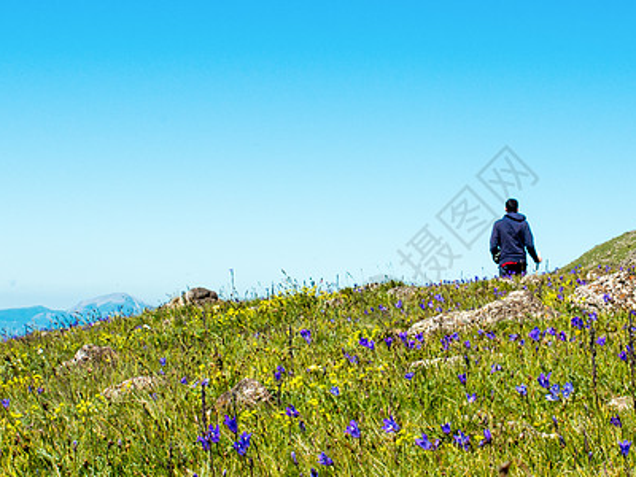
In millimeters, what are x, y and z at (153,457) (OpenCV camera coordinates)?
(-959, 1320, 4618)

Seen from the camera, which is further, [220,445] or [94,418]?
[94,418]

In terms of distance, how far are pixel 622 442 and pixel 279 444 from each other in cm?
208

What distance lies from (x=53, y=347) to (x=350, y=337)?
605 centimetres

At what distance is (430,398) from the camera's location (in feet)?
16.1

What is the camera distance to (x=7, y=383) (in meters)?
9.44

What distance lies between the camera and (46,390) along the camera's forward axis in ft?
25.9

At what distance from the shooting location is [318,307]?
35.6 feet

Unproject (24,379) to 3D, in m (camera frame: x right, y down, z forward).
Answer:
(-3.29, 1.62, 9.07)

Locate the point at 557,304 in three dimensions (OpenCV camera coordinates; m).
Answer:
(2.73, 0.75, 7.91)

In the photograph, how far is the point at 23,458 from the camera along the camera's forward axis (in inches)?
199

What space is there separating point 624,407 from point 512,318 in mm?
3490

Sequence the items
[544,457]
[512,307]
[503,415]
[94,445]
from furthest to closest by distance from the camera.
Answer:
[512,307], [94,445], [503,415], [544,457]

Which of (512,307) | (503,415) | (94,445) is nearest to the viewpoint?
(503,415)

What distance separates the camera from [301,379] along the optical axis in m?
5.73

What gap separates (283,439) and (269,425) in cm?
30

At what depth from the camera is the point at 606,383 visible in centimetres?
460

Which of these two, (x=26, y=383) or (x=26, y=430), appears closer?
(x=26, y=430)

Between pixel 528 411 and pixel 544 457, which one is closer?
pixel 544 457

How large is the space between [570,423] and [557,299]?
464 centimetres

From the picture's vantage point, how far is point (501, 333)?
665 centimetres

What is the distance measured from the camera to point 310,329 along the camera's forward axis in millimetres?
8959

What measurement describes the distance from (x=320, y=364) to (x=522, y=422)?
9.73 ft
